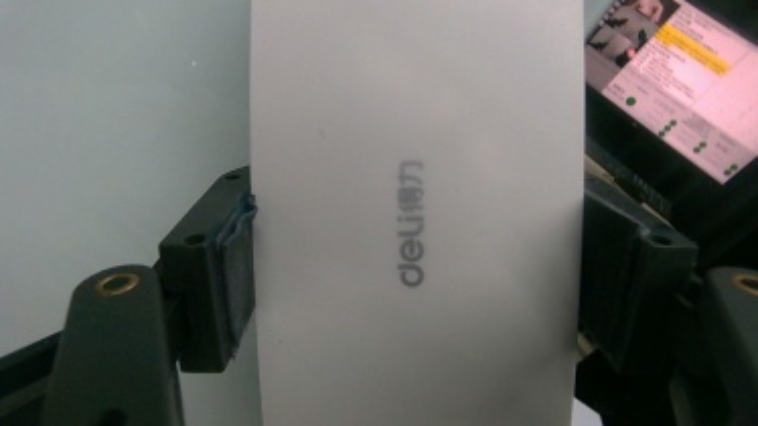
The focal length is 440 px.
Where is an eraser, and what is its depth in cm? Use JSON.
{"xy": [418, 143], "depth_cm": 8.5}
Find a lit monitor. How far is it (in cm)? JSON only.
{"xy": [690, 82], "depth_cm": 127.7}
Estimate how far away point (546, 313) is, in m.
0.086
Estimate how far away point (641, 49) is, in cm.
132.1
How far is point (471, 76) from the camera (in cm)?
8.4
